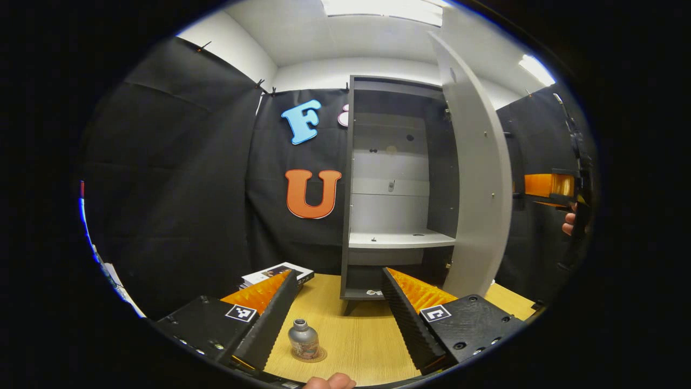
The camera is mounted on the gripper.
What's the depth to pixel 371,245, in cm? 44 cm.
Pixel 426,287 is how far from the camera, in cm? 10 cm.
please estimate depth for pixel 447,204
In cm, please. 53 cm.
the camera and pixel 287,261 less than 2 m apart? Yes.
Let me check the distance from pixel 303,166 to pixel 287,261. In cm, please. 61 cm.
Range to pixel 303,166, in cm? 92 cm.
